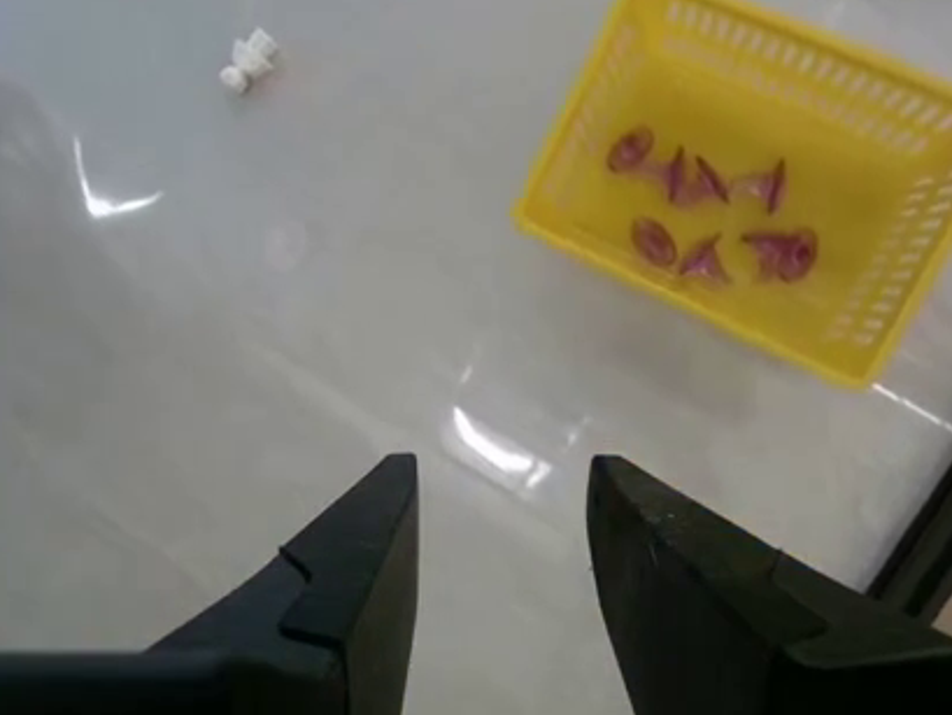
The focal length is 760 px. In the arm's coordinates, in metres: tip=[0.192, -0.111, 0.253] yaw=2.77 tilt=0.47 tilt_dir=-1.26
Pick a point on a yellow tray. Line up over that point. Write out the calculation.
Yellow tray: pixel (759, 178)
Spot straight below the gripper: (636, 415)
Gap right in the picture ≈ 0.053 m
Gap up in the picture ≈ 0.106 m
Picture right, in the arm's axes = (cos(yaw), sin(yaw)) = (cos(2.77), sin(2.77)) = (-0.932, 0.363)
Picture up, in the arm's axes = (-sin(yaw), cos(yaw)) = (-0.363, -0.932)
Move = gap right * picture right + gap up * picture up = 0.053 * (-0.932, 0.363) + 0.106 * (-0.363, -0.932) = (-0.088, -0.080) m
New position = tip + move = (0.192, -0.111) + (-0.088, -0.080) = (0.104, -0.191) m
Length of the move = sqrt((-0.088)^2 + (-0.080)^2) = 0.119 m
Lined up already (within 0.02 m)? 0.119 >= 0.02, so no
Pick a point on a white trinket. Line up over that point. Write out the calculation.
White trinket: pixel (250, 59)
Spot straight below the gripper: (636, 415)
Gap right in the picture ≈ -0.190 m
Gap up in the picture ≈ 0.178 m
Picture right, in the arm's axes = (cos(yaw), sin(yaw)) = (cos(2.77), sin(2.77)) = (-0.932, 0.363)
Picture up, in the arm's axes = (-sin(yaw), cos(yaw)) = (-0.363, -0.932)
Move = gap right * picture right + gap up * picture up = -0.190 * (-0.932, 0.363) + 0.178 * (-0.363, -0.932) = (0.112, -0.235) m
New position = tip + move = (0.192, -0.111) + (0.112, -0.235) = (0.304, -0.346) m
Length of the move = sqrt(0.112^2 + (-0.235)^2) = 0.260 m
Lined up already (within 0.02 m)? 0.260 >= 0.02, so no
